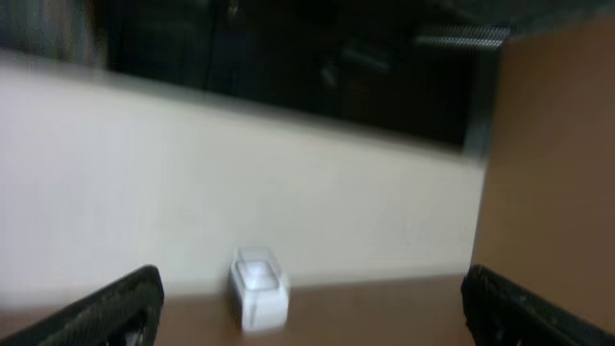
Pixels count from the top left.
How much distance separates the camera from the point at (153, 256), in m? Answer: 0.588 m.
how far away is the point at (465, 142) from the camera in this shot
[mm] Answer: 1113 mm or so.
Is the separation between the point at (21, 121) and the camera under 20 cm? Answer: No.
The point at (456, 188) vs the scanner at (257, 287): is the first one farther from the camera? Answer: Yes.
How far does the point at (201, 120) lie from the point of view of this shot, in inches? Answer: About 23.4 in.
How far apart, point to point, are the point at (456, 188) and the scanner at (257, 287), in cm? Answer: ~70.3 cm
